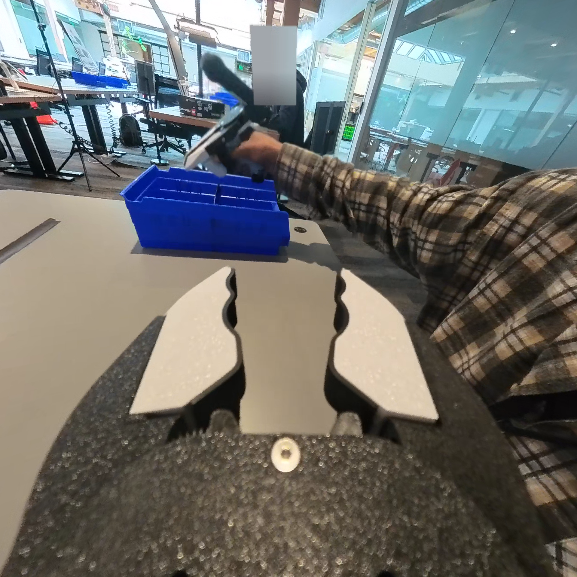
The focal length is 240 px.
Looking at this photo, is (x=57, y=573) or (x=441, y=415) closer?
(x=57, y=573)

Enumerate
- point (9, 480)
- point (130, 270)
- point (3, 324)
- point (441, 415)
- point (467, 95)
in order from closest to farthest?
point (441, 415) < point (9, 480) < point (3, 324) < point (130, 270) < point (467, 95)

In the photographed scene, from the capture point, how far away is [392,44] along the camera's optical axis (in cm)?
300.9

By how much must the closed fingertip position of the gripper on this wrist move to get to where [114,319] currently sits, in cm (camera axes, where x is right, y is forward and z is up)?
(-22.9, 17.5, -5.1)

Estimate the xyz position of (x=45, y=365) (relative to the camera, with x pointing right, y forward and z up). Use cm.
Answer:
(-25.9, 25.8, -8.2)

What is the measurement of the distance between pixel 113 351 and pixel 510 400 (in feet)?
1.431

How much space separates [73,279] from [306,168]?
0.418 meters

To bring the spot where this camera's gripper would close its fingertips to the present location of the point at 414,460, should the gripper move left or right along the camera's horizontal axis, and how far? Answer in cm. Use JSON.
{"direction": "right", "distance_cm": 2.6}

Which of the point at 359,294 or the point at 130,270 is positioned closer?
the point at 359,294

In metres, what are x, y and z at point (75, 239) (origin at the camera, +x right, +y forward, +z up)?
(-0.393, 0.447, 0.091)

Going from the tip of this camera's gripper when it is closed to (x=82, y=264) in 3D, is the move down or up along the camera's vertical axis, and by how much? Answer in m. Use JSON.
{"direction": "up", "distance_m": 0.030}

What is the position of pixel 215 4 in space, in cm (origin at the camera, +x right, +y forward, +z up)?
(-135.7, 452.8, 530.9)

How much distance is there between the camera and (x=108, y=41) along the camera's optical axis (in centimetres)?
450.6

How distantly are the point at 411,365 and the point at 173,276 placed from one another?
0.410 m

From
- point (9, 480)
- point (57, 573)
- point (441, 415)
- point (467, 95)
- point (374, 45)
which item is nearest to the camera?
point (57, 573)

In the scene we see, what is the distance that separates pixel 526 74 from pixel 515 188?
2499 mm

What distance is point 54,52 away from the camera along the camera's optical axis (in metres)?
4.383

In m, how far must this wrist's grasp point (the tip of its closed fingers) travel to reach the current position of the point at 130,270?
0.370

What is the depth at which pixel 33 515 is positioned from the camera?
0.144ft

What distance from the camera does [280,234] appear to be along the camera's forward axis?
0.478 meters

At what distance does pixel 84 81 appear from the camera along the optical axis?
296.5 centimetres

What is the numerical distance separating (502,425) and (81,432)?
0.346 meters

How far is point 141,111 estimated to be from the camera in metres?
4.237

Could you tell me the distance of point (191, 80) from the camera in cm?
381.2

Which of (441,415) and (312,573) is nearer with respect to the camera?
(312,573)

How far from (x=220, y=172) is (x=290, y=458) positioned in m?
0.494

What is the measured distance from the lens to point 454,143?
90.79 inches
